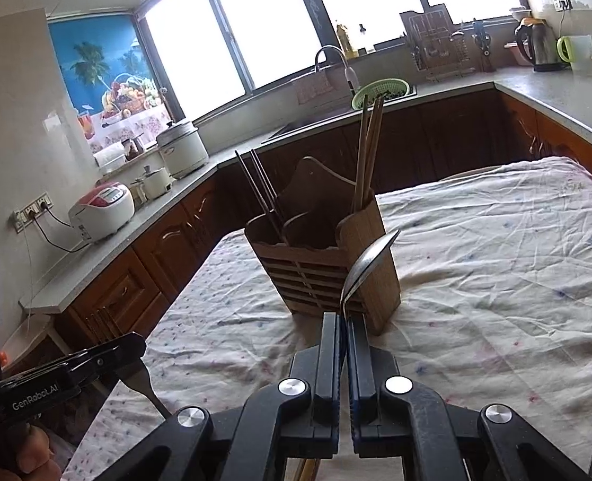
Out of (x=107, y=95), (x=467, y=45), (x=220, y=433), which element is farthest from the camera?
(x=107, y=95)

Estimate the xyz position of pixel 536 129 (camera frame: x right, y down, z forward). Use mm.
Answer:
(711, -339, 746)

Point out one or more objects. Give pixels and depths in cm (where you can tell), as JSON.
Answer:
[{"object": "holder", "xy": [327, 266], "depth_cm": 32.3}, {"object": "cloth", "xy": [518, 271], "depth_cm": 31.1}, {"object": "spoon", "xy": [367, 266]}]

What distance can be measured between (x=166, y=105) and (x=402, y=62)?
1825 millimetres

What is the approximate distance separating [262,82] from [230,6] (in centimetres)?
66.1

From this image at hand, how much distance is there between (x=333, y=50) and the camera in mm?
1731

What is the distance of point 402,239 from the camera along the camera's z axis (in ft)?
1.552

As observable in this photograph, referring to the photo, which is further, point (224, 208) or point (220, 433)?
point (224, 208)

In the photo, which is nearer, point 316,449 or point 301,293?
point 316,449

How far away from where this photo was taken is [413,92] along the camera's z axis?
129.2 cm

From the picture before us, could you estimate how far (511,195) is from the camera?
17.24 inches

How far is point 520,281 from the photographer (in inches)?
11.70

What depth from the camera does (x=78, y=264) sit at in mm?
1169

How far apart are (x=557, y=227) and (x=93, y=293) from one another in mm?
1262

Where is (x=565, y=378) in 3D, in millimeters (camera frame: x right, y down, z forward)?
(219, 118, 184)

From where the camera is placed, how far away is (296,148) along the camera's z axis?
151.8 centimetres

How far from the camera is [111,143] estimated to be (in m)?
1.845

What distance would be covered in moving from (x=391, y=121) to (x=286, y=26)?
1202mm
